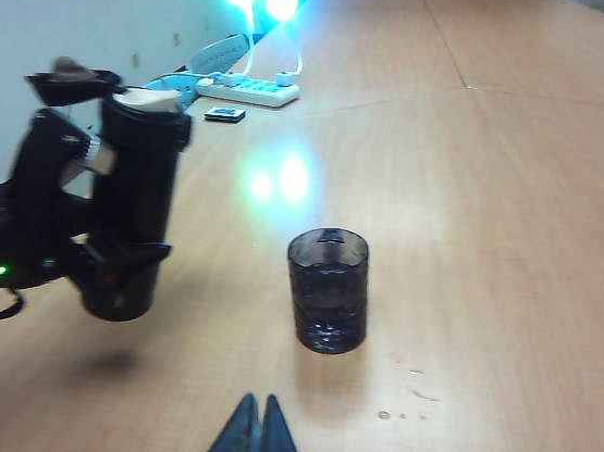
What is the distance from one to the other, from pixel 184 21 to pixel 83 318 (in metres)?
4.433

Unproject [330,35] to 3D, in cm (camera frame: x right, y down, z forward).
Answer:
(11.7, -79.3, 203.5)

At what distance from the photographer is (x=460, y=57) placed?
1568 millimetres

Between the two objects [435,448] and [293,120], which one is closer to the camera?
[435,448]

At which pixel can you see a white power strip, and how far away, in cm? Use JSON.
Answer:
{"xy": [248, 89], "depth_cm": 123.5}

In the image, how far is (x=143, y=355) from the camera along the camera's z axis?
489mm

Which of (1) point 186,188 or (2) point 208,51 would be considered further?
(2) point 208,51

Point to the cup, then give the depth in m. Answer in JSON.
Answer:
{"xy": [328, 290], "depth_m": 0.443}

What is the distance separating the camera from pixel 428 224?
683mm

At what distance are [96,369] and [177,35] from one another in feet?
14.285

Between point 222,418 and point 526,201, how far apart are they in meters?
0.536

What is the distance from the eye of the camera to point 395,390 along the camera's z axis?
438 mm

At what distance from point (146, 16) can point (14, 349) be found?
150.98 inches

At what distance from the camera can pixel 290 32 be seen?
2.142 metres

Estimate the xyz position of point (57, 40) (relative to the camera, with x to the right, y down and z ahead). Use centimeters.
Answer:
(-141.8, -107.5, 285.0)

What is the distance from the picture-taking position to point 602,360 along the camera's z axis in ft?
1.499

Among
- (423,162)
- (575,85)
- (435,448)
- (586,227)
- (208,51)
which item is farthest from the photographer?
(208,51)

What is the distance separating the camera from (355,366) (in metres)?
0.463

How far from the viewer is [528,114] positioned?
1058mm
